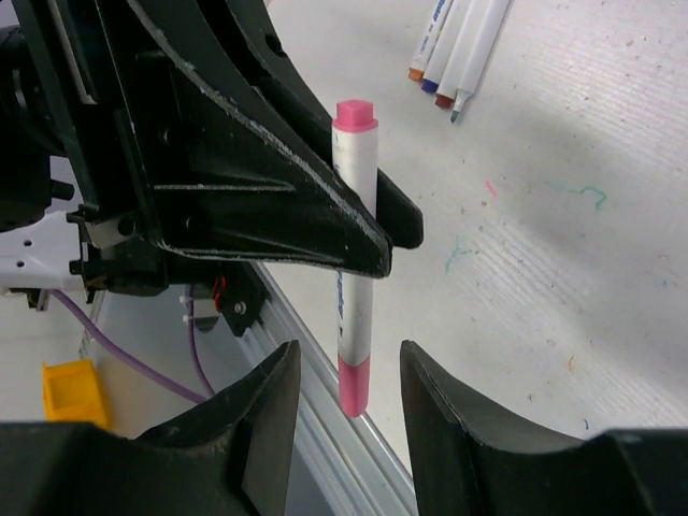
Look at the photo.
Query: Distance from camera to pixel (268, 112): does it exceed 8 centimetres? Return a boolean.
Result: True
